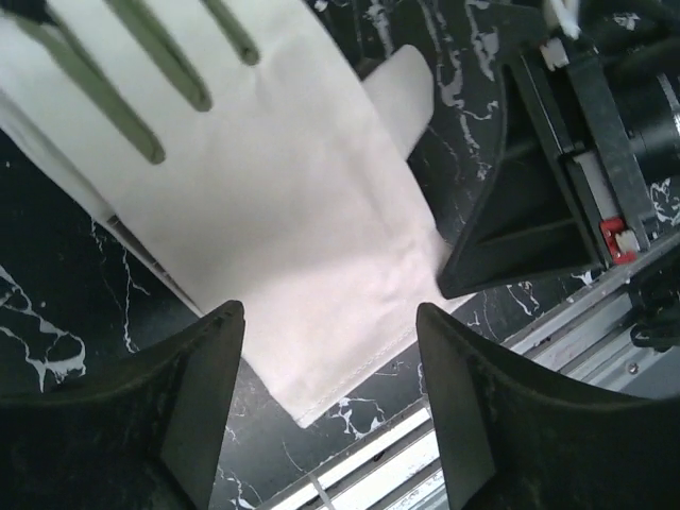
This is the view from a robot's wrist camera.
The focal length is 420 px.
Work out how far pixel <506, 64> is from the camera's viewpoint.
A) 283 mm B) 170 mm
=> B
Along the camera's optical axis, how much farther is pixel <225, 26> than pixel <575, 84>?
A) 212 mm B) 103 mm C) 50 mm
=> C
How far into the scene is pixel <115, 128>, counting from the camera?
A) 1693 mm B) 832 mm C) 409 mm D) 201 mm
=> D
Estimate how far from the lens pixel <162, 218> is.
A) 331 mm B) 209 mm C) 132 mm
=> B
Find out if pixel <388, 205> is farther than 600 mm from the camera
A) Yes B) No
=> B
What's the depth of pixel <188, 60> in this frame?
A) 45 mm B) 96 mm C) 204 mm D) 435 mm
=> C
